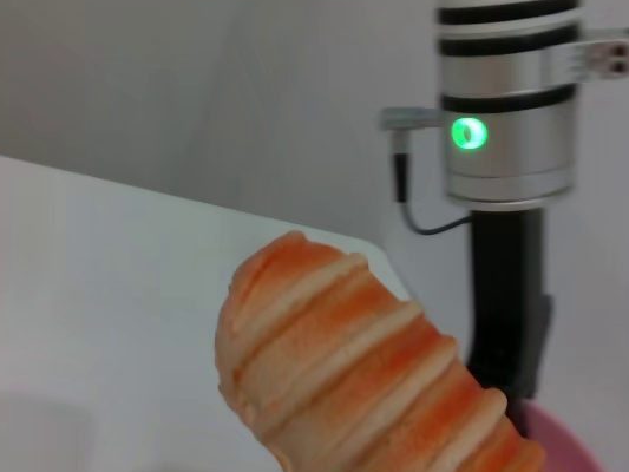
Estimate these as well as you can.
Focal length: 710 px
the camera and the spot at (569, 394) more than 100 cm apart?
no

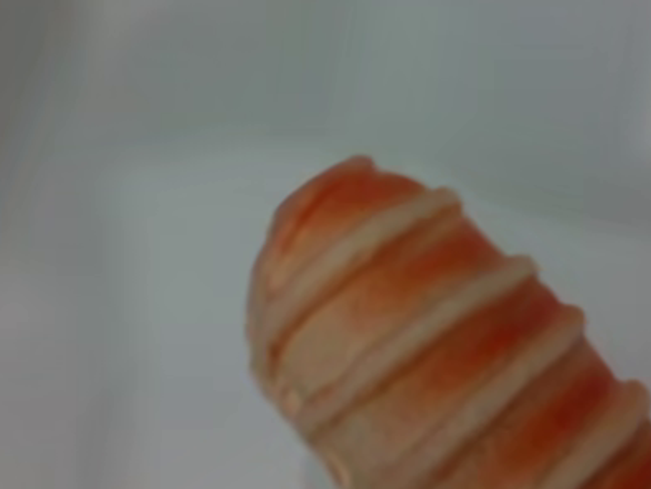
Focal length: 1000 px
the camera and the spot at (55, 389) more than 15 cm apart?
yes

